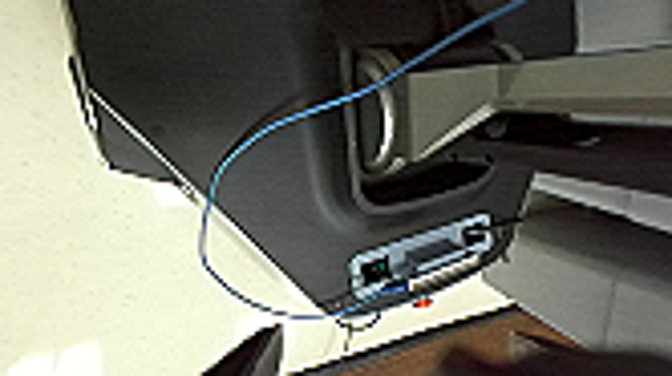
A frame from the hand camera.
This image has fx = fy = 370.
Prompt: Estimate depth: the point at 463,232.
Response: Approximately 20.0 inches

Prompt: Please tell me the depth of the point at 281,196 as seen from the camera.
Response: Approximately 15.0 inches

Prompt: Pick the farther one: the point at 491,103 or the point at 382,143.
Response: The point at 382,143

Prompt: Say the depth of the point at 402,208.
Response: Approximately 16.5 inches

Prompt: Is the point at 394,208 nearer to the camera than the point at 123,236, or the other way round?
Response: The point at 394,208

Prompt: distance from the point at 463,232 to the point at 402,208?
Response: Approximately 5.5 inches

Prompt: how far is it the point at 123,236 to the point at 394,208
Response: Approximately 19.4 inches

